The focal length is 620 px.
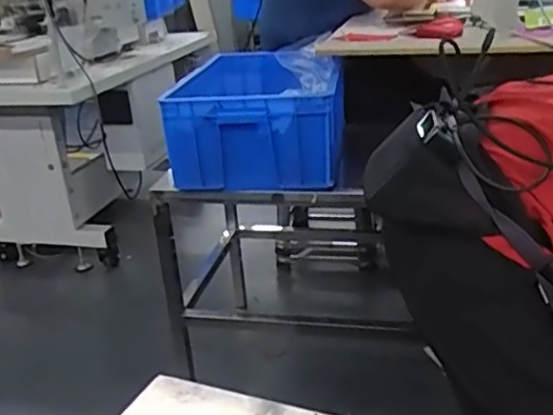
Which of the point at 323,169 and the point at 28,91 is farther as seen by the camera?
the point at 28,91

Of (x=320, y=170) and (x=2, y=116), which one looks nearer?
(x=320, y=170)

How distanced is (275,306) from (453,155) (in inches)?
60.13

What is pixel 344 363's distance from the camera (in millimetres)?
1716

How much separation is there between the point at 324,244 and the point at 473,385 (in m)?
1.269

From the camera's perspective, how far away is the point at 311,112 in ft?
3.818

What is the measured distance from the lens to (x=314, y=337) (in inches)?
68.20

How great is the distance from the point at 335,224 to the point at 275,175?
99.3 centimetres

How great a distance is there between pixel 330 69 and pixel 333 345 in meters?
0.758

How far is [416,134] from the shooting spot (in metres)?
0.715

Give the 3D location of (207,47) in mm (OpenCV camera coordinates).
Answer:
(-261, -612, 2387)

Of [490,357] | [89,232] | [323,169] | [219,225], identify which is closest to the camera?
[490,357]

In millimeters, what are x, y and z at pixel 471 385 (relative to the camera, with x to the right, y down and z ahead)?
(267, 243, 849)

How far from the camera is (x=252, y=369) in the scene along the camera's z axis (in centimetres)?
184.6

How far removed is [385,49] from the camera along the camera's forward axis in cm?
136.8

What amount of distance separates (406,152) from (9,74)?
1.214m

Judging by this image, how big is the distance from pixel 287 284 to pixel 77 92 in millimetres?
987

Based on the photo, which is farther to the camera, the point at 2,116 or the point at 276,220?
the point at 276,220

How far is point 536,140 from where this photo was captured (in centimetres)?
68.1

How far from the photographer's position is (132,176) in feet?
7.382

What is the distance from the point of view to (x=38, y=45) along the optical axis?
1605mm

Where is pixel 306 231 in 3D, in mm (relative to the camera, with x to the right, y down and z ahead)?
(101, 81, 2072)

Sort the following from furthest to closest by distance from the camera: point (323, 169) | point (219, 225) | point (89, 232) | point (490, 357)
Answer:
point (219, 225), point (89, 232), point (323, 169), point (490, 357)
